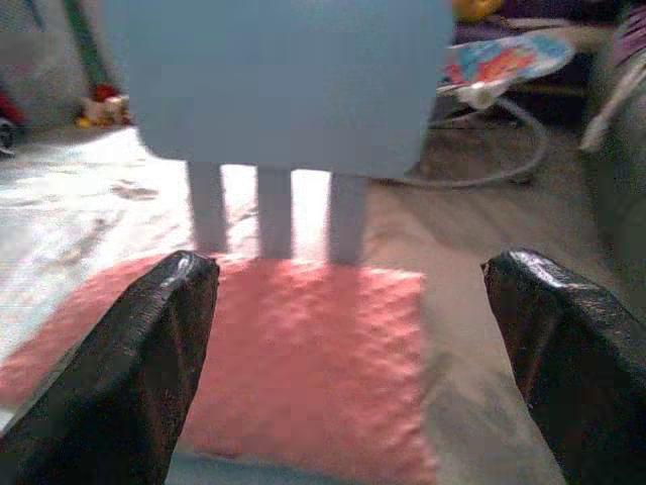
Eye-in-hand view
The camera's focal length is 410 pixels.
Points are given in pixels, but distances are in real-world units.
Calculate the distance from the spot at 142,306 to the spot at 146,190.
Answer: Estimated: 125.9 centimeters.
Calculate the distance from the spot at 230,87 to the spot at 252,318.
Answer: Estimated: 23.5 centimeters.
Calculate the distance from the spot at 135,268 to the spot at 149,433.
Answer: Estimated: 44.8 centimeters.
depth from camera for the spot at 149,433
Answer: Roughly 6.5 centimeters.
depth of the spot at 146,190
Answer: Close to 121.4 centimeters.
